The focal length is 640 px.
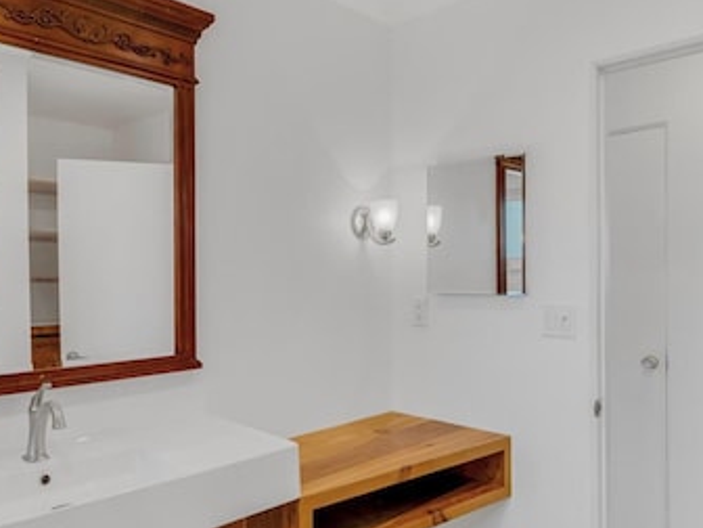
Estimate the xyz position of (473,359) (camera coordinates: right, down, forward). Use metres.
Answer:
(0.46, 0.36, 2.50)

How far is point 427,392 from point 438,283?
454 millimetres

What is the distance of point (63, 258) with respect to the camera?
170 centimetres

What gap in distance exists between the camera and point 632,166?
10.4 feet

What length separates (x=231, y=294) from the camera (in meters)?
2.14

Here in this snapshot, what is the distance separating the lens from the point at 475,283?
96.5 inches

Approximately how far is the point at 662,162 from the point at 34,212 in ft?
8.79

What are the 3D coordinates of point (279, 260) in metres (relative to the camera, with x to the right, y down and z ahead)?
(-0.27, -0.01, 2.30)

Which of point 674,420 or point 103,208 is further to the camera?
point 674,420

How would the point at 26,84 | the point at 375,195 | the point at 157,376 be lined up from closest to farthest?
1. the point at 26,84
2. the point at 157,376
3. the point at 375,195

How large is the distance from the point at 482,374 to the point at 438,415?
278 mm

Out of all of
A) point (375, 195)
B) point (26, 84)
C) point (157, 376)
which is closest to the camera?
point (26, 84)

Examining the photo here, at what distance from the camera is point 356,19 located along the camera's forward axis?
103 inches

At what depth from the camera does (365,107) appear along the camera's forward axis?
266 cm

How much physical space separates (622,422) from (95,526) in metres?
2.58

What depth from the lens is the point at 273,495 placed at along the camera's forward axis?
1.67 meters

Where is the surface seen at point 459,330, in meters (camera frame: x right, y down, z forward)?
(0.41, 0.26, 2.55)

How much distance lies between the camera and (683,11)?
2.04 meters

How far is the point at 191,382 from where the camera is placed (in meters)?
2.01

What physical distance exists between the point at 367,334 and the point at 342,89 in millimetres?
987

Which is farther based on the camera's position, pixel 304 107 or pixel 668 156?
pixel 668 156

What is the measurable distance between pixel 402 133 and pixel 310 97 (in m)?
0.49

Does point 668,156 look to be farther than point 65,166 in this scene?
Yes
